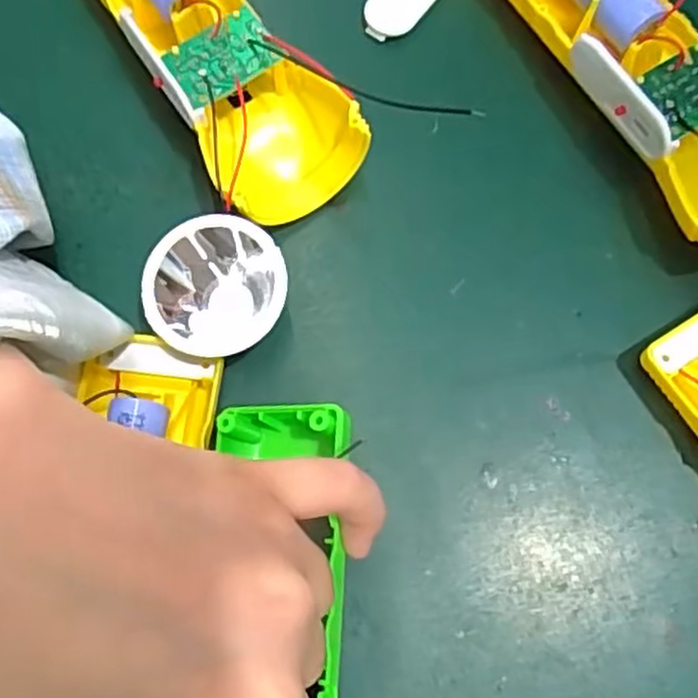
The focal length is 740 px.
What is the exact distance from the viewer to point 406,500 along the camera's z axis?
0.24 meters

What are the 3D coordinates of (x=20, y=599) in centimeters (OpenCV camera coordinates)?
(-6.1, 4.6, 13.5)

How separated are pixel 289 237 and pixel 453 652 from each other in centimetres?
14.6

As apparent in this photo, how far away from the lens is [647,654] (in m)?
0.23

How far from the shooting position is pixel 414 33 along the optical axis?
11.08 inches

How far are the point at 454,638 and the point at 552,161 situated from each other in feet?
0.55

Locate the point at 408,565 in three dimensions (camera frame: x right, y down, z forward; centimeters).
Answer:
(1.9, 6.9, 23.4)

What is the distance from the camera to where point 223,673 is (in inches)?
5.66

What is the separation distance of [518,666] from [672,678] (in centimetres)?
4.7

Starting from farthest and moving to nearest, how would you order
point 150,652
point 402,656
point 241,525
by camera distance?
point 402,656
point 241,525
point 150,652

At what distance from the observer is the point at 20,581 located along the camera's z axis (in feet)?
0.45

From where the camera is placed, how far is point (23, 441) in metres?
0.15

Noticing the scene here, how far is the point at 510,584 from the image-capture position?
23.3 cm

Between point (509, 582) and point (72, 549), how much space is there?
0.14 m

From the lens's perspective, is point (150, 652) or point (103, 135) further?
point (103, 135)

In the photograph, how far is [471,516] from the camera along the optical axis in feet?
0.78

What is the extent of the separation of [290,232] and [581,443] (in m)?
0.12

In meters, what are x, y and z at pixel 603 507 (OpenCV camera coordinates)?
(0.082, 0.051, 0.240)

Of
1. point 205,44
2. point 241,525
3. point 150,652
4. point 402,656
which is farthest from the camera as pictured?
point 205,44

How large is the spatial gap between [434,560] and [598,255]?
0.12 metres

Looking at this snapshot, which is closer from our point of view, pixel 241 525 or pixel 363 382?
pixel 241 525

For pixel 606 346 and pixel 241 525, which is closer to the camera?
pixel 241 525

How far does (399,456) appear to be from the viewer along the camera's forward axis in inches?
9.57
